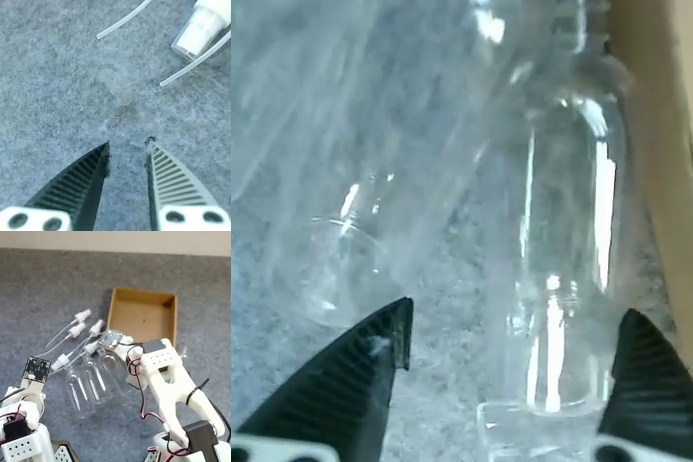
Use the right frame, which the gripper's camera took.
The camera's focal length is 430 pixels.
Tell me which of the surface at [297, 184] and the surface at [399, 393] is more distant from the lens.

The surface at [399, 393].

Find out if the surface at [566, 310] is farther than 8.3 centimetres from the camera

Yes.

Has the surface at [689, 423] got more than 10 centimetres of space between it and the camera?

No.

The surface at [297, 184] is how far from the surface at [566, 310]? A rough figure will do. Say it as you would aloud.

Ten centimetres.

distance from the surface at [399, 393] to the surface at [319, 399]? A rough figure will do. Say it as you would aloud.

Nine centimetres.

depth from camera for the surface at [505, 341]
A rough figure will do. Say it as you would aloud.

Sixteen centimetres.

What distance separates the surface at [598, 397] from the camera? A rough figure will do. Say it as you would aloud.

Seventeen centimetres.

